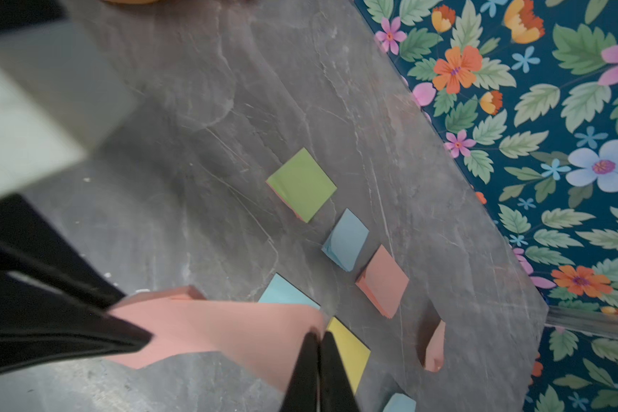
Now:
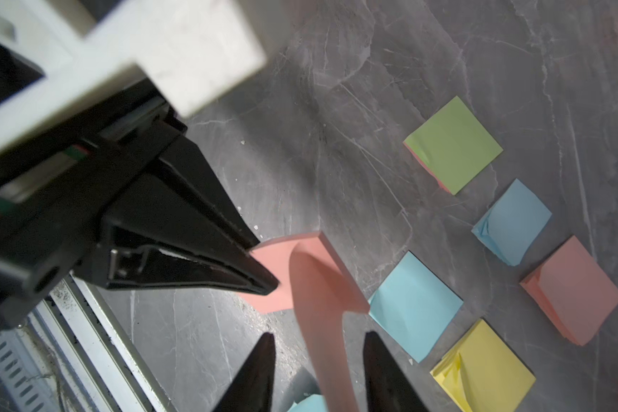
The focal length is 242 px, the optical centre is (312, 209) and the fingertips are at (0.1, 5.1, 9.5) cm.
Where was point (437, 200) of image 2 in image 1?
[296, 228]
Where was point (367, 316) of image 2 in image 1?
[243, 341]
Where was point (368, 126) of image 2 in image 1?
[235, 167]
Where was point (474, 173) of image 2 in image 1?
[320, 205]
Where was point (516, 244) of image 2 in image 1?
[350, 255]
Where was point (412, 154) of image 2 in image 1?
[273, 191]
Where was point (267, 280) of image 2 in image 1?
[135, 336]
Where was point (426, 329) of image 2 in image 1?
[295, 336]
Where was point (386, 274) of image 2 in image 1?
[258, 297]
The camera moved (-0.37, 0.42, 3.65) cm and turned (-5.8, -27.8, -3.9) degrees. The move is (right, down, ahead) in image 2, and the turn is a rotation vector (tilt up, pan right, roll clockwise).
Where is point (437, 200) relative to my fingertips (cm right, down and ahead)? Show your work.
Same point in image 1: (296, 228)
Lens distortion: small
With the camera's turn undone = (296, 228) rotated by (5.8, 27.8, 3.9) degrees = (419, 207)
Shift in x = 419 - 437 = -18 px
Pixels from centre = 419 - 312 = 107 px
Depth = (focal length * move right - pixels from centre * move ahead) / shift = (242 * (-0.37) - 107 * 3.65) / (-18) = (-89.54 - 390.55) / (-18) = -480.09 / (-18) = 26.7 cm
Right of the camera = (x - centre x) * depth / focal length = (437 - 312) * 26.7 / 242 = 13.8 cm
Down from the camera = (y - centre y) * depth / focal length = (200 - 209) * 26.7 / 242 = -1.0 cm
Offset = (right, down, depth) - fingertips = (13.8, -1.0, 26.7) - (0.1, 5.1, 9.5) = (13.7, -6.1, 17.2) cm
Between the fingers? no
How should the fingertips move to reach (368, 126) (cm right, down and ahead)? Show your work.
Same point in image 1: (235, 167)
Lens distortion: small, but non-square pixels can throw off triangulation
Estimated depth ~ 27.1 cm
Right of the camera ~ 6.3 cm
Down from the camera ~ -8.7 cm
Offset = (right, down, depth) - fingertips = (6.3, -8.7, 27.1) - (0.1, 5.1, 9.5) = (6.2, -13.8, 17.6) cm
Between the fingers? no
